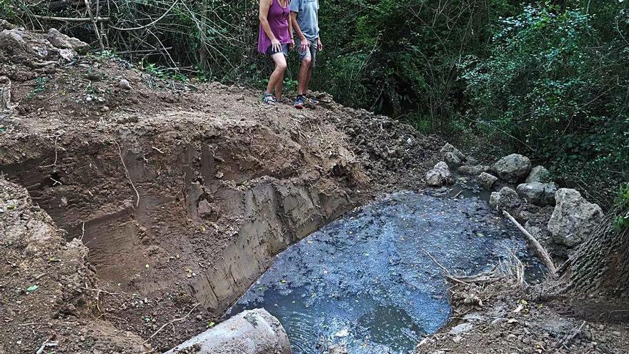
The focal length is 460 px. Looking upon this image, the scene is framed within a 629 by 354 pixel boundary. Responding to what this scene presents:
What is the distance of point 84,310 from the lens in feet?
9.82

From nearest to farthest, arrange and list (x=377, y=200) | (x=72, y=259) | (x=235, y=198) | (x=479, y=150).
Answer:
1. (x=72, y=259)
2. (x=235, y=198)
3. (x=377, y=200)
4. (x=479, y=150)

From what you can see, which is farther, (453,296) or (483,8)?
(483,8)

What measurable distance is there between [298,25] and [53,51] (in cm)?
278

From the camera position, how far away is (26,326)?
2635 millimetres

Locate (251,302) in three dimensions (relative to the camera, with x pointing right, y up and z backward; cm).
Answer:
(-55, -109, -403)

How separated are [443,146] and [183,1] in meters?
4.27

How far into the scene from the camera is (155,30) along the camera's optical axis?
659 centimetres

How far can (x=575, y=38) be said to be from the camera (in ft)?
15.8

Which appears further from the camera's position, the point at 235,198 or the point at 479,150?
the point at 479,150

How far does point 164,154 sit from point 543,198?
165 inches

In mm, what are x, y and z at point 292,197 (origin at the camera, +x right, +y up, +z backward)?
(-234, -223, -4977)

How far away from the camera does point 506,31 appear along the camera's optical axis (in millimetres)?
5684

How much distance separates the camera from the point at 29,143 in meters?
3.57

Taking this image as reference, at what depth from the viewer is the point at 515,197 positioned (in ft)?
17.8

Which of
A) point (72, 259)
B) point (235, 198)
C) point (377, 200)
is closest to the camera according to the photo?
point (72, 259)

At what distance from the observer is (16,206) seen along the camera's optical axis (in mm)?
3219

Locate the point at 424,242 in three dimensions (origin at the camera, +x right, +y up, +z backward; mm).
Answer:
(1127, -676, -4762)

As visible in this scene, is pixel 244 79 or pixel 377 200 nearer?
pixel 377 200

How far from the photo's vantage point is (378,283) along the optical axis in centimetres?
418

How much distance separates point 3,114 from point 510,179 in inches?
219

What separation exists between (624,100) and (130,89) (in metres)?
4.89

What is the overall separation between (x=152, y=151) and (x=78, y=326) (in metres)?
1.69
